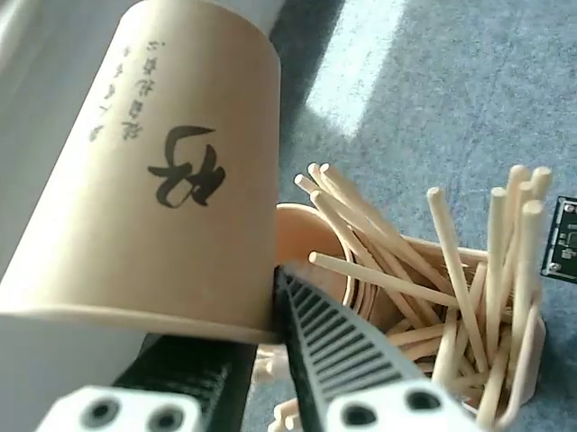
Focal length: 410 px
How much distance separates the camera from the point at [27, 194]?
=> 14.0 inches from the camera.
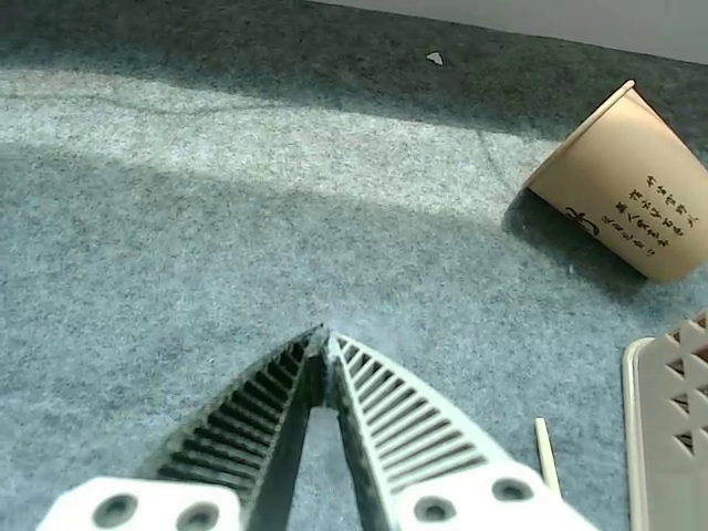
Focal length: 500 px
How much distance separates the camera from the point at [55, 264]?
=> 9.0 inches from the camera.
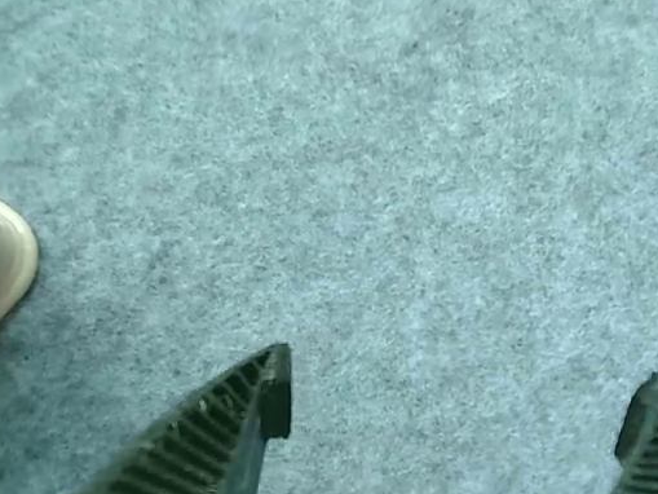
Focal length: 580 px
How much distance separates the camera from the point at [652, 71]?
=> 8.8 inches from the camera.
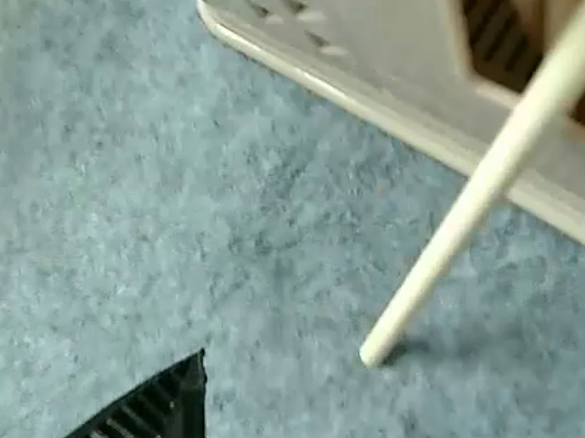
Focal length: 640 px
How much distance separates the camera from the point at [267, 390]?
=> 6.0 inches from the camera.
